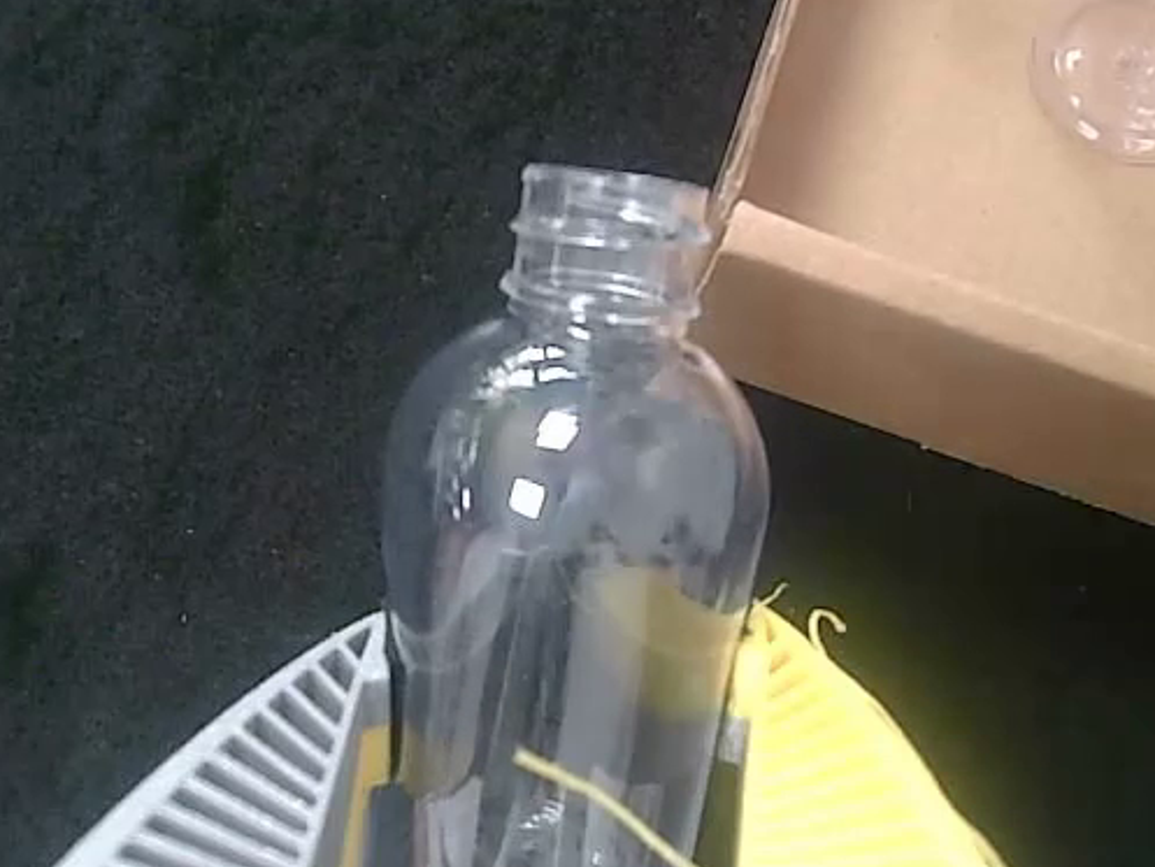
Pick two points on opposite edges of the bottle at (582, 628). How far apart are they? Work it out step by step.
Actual span: about 3.9 cm
Endpoints: (390, 612), (737, 641)
Apparent span = sqrt((737 - 390)^2 + (641 - 612)^2) = 348 px
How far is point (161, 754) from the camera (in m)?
0.179
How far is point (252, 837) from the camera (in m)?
0.093
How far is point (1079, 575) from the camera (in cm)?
19.1
